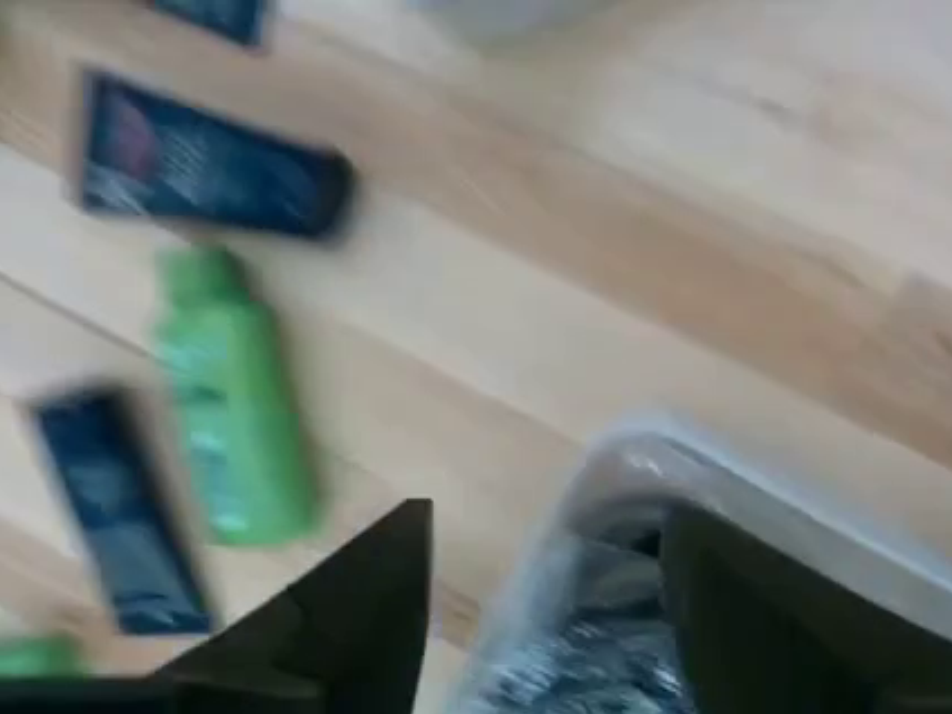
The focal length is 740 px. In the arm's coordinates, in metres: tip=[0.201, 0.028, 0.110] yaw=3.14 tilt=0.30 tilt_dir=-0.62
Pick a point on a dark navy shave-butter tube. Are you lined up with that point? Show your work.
Dark navy shave-butter tube: pixel (86, 425)
Going straight down, the gripper lands at: (615, 400)
Gap right in the image ≈ -0.173 m
Gap up in the image ≈ -0.011 m
Image right, in the arm's axes = (cos(yaw), sin(yaw)) = (cos(3.14), sin(3.14)) = (-1.000, 0.002)
Image up, in the arm's axes = (-sin(yaw), cos(yaw)) = (-0.002, -1.000)
Move = gap right * image right + gap up * image up = -0.173 * (-1.000, 0.002) + (-0.011) * (-0.002, -1.000) = (0.173, 0.011) m
Target = tip + move = (0.201, 0.028) + (0.173, 0.011) = (0.374, 0.039) m
Length of the move = sqrt(0.173^2 + 0.011^2) = 0.173 m
Lined up (within 0.02 m)? 0.173 >= 0.02, so no
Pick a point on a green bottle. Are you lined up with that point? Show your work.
Green bottle: pixel (221, 358)
Going straight down, the gripper lands at: (615, 400)
Gap right in the image ≈ -0.120 m
Gap up in the image ≈ 0.013 m
Image right, in the arm's axes = (cos(yaw), sin(yaw)) = (cos(3.14), sin(3.14)) = (-1.000, 0.002)
Image up, in the arm's axes = (-sin(yaw), cos(yaw)) = (-0.002, -1.000)
Move = gap right * image right + gap up * image up = -0.120 * (-1.000, 0.002) + 0.013 * (-0.002, -1.000) = (0.120, -0.013) m
Target = tip + move = (0.201, 0.028) + (0.120, -0.013) = (0.321, 0.015) m
Length of the move = sqrt(0.120^2 + (-0.013)^2) = 0.121 m
Lined up (within 0.02 m)? 0.121 >= 0.02, so no
